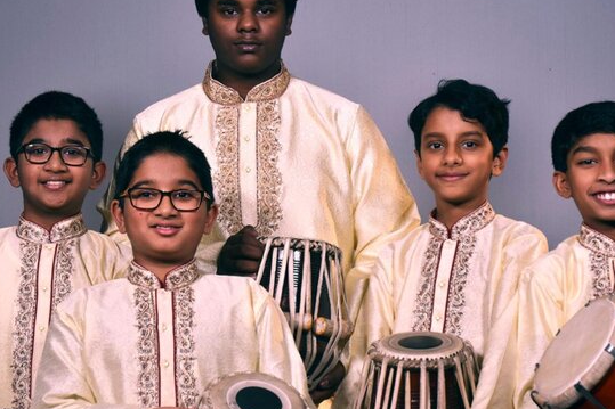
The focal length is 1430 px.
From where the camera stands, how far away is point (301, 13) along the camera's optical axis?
16.4 feet

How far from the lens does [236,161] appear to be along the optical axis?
4.11m

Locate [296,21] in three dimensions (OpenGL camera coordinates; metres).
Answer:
(-0.04, 0.64, -5.01)

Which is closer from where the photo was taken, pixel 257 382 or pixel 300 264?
pixel 257 382

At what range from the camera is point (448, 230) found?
12.6 feet

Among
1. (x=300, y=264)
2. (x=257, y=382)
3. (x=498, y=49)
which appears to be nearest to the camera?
(x=257, y=382)

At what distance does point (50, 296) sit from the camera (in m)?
3.76

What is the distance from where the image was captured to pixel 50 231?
3841 millimetres

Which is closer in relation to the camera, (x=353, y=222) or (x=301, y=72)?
(x=353, y=222)

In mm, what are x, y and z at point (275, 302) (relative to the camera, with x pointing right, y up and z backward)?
(-77, -235, -3436)

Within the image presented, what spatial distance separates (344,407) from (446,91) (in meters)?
0.91

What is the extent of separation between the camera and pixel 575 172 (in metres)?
3.66

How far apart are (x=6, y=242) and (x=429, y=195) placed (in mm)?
1668

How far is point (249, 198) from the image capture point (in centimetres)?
408

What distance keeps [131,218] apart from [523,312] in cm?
100

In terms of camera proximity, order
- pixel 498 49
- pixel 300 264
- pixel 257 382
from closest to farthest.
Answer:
1. pixel 257 382
2. pixel 300 264
3. pixel 498 49

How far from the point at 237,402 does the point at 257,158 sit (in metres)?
1.29

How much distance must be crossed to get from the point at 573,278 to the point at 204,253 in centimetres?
107

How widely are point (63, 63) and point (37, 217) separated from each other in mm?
1282

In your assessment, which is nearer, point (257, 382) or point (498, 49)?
point (257, 382)

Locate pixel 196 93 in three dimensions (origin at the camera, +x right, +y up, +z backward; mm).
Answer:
(-326, 326, -4245)

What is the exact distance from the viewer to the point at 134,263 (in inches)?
133

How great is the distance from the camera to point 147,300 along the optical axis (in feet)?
10.9
